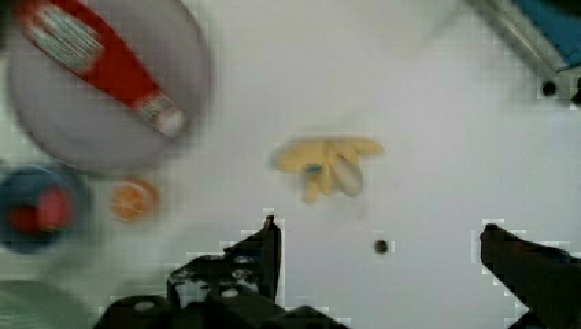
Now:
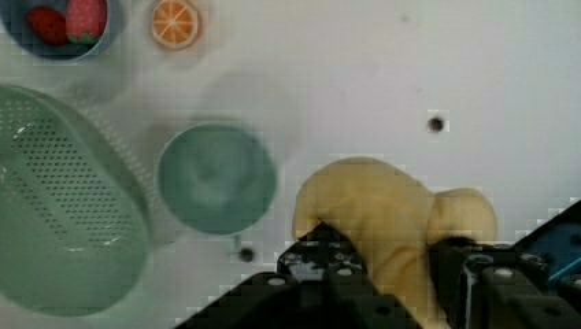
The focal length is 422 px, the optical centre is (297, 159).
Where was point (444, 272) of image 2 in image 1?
on the gripper
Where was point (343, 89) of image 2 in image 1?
out of view
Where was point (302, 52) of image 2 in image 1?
out of view
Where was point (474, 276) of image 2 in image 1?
on the gripper
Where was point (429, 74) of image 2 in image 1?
out of view
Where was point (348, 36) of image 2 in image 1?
out of view
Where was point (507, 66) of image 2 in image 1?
out of view
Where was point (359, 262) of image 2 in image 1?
on the gripper
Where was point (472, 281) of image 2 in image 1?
on the gripper
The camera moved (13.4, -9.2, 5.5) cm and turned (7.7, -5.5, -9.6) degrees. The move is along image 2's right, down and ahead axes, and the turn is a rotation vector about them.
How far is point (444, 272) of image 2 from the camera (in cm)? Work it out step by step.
Same point in image 1: it moves with the camera, so can't triangulate
Depth by eye ≈ 14.2 cm
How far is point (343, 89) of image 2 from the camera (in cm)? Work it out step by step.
Same point in image 1: out of view, so can't triangulate
Depth by eye ≈ 49.6 cm
